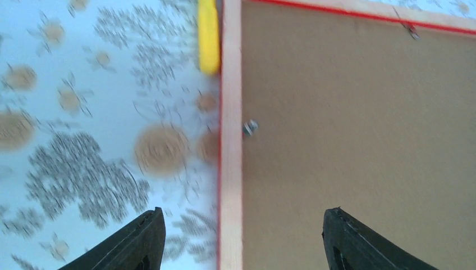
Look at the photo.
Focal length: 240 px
- Give me the fingertip distance to the brown backing board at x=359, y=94.
(A) 4 inches (B) 8 inches (C) 16 inches (D) 2 inches
- (B) 8 inches
